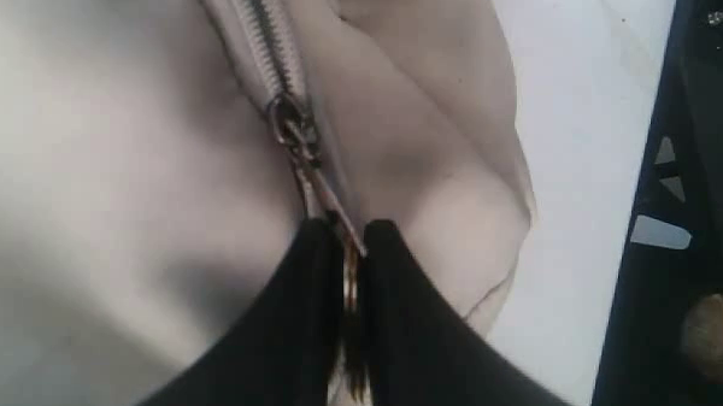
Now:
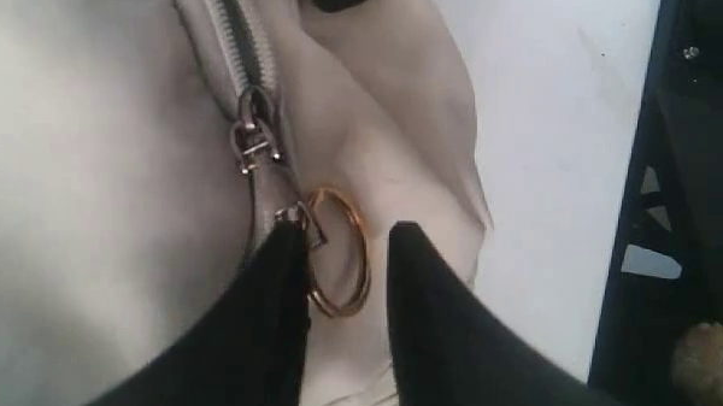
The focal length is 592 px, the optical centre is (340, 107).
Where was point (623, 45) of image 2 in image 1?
[644, 10]
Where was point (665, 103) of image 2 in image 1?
[686, 71]
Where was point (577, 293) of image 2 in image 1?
[593, 268]
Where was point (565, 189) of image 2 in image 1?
[582, 161]
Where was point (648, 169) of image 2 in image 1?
[665, 139]
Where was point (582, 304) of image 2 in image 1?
[598, 279]
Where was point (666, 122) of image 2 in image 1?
[687, 91]
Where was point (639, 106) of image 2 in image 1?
[659, 74]
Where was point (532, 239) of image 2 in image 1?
[547, 212]
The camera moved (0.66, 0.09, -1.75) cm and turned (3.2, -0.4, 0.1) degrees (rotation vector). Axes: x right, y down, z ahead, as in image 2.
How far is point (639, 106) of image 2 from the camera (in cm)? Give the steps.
Same point in image 1: (659, 74)
Lens distortion: small
Without the rotation = (659, 74) rotated by (-3.2, 0.4, -0.1) degrees = (664, 106)
Parallax in x = 664 − 639 = 25 px
Pixels from centre = 664 − 340 = 324 px
Depth = (focal length × move right − pixels from centre × move ahead) ÷ parallax = (592 × 0.66 − 324 × (-1.75)) ÷ 25 = (390.72 − (-567)) ÷ 25 = 957.72 ÷ 25 = 38.3 cm
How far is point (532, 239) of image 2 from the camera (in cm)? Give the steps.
Same point in image 1: (547, 212)
Lens distortion: small
Without the rotation = (547, 212) rotated by (-3.2, 0.4, -0.1) degrees = (554, 246)
Parallax in x = 554 − 532 = 22 px
Pixels from centre = 554 − 340 = 214 px
Depth = (focal length × move right − pixels from centre × move ahead) ÷ parallax = (592 × 0.66 − 214 × (-1.75)) ÷ 22 = (390.72 − (-374.5)) ÷ 22 = 765.22 ÷ 22 = 34.8 cm
